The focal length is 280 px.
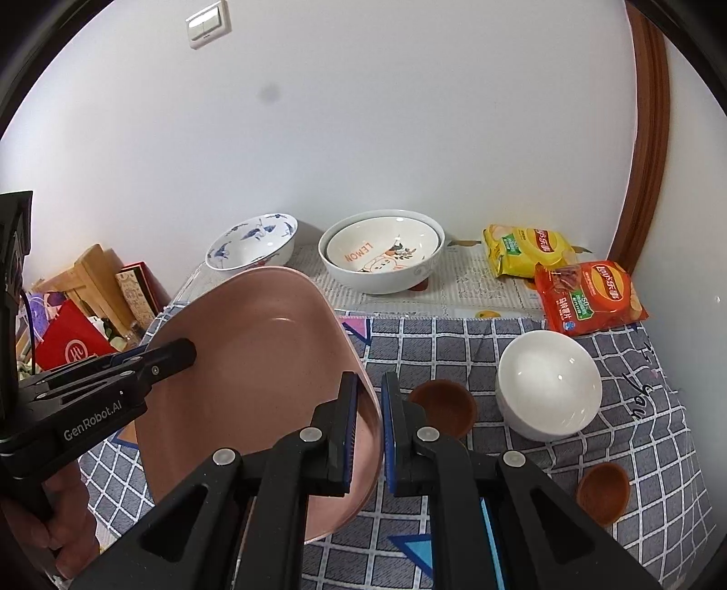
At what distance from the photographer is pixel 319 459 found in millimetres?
71

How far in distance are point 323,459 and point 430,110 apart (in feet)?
1.588

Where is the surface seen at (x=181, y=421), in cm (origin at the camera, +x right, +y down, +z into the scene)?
(-11.8, 7.1, 13.7)

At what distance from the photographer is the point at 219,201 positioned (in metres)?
0.514

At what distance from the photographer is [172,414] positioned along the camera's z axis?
0.449ft

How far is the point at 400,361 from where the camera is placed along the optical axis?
0.338 m

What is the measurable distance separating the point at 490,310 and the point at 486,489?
0.342 metres

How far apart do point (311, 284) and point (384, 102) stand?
39.9cm

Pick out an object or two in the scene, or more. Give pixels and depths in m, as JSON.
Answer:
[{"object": "yellow snack bag", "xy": [527, 250], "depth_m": 0.392}, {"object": "white bowl", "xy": [550, 386], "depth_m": 0.256}, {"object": "red snack bag", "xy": [586, 297], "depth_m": 0.296}]

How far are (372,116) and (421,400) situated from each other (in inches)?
17.00

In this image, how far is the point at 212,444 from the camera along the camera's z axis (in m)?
0.134

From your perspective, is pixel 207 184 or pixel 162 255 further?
pixel 162 255

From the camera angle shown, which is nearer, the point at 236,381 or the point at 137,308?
the point at 236,381

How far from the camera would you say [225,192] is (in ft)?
1.641

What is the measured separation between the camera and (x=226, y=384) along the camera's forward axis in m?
0.151

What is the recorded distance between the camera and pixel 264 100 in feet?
1.214

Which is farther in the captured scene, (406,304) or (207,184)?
(207,184)

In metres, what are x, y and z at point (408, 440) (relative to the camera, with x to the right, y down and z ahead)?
(0.012, 0.039, 0.076)
